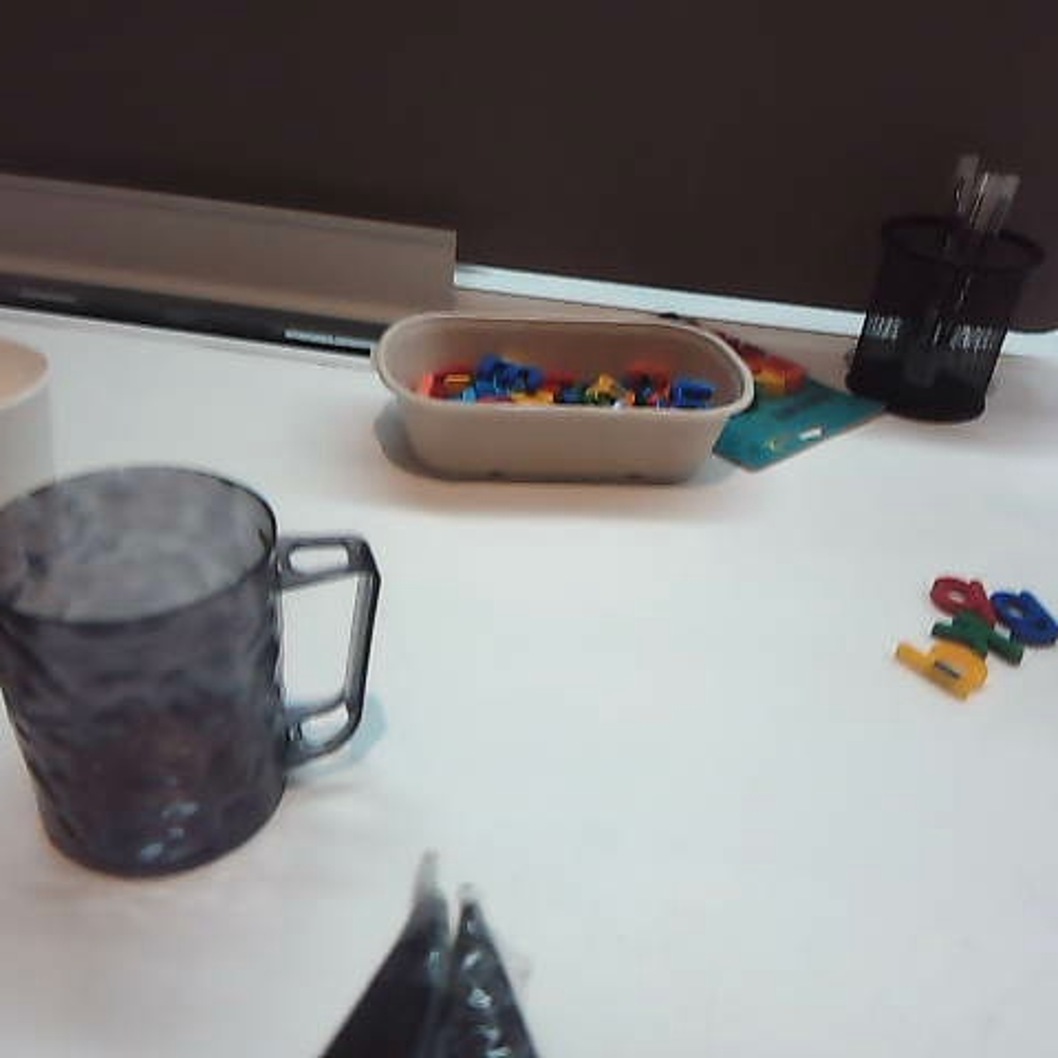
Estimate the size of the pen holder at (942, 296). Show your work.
Actual size ≈ 10.8 cm
Edge pixels: (920, 417), (963, 241)
Size in pixels = √((963 − 920)² + (417 − 241)²) = 181 px
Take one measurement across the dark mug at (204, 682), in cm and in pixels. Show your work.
Actual size ≈ 11.3 cm
Edge pixels: (139, 468), (251, 833)
Size in pixels = √((251 − 139)² + (833 − 468)²) = 382 px
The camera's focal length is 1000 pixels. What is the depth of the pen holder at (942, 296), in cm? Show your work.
Distance from the camera = focal length × actual size / size in pixels = 1000 × 10.8 / 181 = 59.7 cm
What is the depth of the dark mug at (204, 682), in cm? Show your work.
Distance from the camera = focal length × actual size / size in pixels = 1000 × 11.3 / 382 = 29.6 cm
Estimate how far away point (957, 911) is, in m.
0.303
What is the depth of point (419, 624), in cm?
39.8
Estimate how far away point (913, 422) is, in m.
0.591
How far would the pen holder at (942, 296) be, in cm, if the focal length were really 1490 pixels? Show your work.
Distance from the camera = focal length × actual size / size in pixels = 1490 × 10.8 / 181 = 88.9 cm
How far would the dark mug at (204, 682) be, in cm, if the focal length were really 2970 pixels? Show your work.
Distance from the camera = focal length × actual size / size in pixels = 2970 × 11.3 / 382 = 87.9 cm
